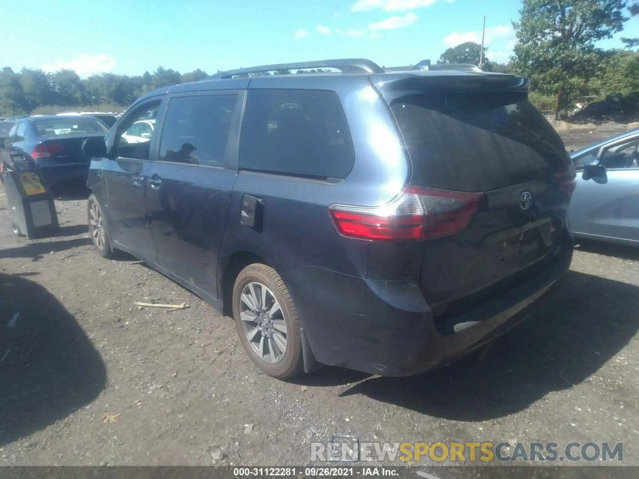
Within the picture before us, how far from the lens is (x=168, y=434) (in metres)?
2.92

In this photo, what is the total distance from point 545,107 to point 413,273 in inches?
1210

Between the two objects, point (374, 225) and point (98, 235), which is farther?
point (98, 235)

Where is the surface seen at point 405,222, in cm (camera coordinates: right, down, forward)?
(42, -8, 242)

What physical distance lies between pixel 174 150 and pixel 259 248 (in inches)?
59.9

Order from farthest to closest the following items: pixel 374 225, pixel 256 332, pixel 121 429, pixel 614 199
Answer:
pixel 614 199 → pixel 256 332 → pixel 121 429 → pixel 374 225

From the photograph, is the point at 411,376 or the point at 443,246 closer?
the point at 443,246

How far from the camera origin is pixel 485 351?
3639 millimetres

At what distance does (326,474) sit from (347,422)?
411 millimetres

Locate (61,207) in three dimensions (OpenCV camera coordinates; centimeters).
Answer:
(-504, -63, 962)

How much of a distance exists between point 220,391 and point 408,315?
153 centimetres

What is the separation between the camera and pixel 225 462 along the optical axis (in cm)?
268

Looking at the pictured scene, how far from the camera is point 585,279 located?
494cm

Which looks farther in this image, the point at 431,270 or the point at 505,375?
the point at 505,375

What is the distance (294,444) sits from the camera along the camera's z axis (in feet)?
9.18

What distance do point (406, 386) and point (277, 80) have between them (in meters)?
2.21

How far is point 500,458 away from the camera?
103 inches

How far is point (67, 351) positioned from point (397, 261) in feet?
9.48

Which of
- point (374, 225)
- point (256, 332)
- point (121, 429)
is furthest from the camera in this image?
point (256, 332)

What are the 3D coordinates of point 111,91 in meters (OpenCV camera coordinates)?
(-22.48, -16.03, 53.22)

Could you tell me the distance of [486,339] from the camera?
2871mm

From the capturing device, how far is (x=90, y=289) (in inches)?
203

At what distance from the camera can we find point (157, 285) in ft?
17.2
